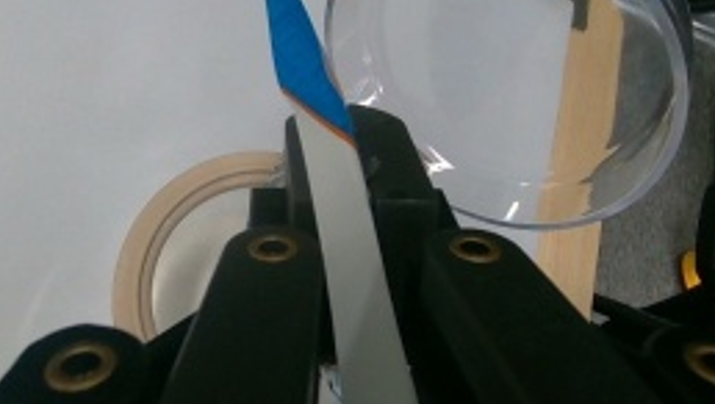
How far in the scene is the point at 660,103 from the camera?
4.68 inches

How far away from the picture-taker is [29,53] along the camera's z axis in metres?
0.246

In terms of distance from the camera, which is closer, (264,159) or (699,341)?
(699,341)

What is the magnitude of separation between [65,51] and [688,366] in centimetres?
26.0

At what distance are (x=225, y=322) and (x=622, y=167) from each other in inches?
3.89

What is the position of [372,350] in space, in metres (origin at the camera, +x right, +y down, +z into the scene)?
(0.002, 0.019, 0.078)

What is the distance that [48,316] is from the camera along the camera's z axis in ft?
0.731

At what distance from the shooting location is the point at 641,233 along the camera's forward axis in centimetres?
115.3

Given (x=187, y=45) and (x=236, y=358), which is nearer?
(x=236, y=358)

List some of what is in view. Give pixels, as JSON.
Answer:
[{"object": "clear round dish", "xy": [514, 76]}, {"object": "beige tape ring", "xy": [175, 219]}]

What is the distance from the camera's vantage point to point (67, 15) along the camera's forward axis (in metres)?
0.256

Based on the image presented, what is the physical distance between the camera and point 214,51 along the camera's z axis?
27.4 centimetres

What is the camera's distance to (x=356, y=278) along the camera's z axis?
0.278 ft

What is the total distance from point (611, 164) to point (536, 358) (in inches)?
3.33

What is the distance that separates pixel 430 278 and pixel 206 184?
0.325 ft

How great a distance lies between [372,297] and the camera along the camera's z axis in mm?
83

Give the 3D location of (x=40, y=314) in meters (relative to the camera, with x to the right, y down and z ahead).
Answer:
(-0.122, 0.043, 0.222)

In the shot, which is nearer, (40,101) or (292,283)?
(292,283)
